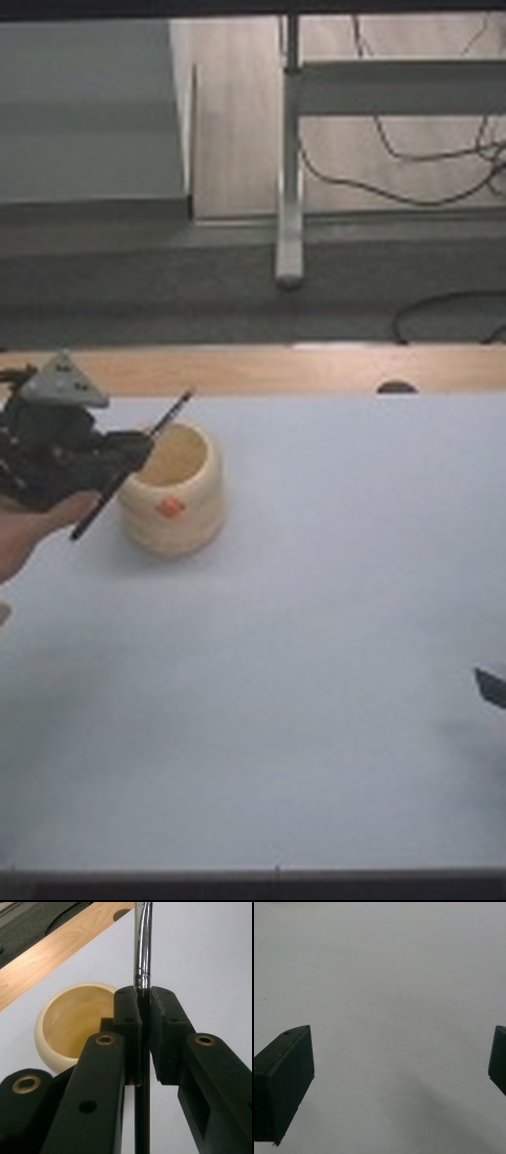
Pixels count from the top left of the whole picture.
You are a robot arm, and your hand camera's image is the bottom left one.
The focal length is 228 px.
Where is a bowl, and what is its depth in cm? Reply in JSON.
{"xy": [74, 1021], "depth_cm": 26.4}
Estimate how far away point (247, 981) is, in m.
0.337
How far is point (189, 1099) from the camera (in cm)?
8.0
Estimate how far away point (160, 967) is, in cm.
36.2
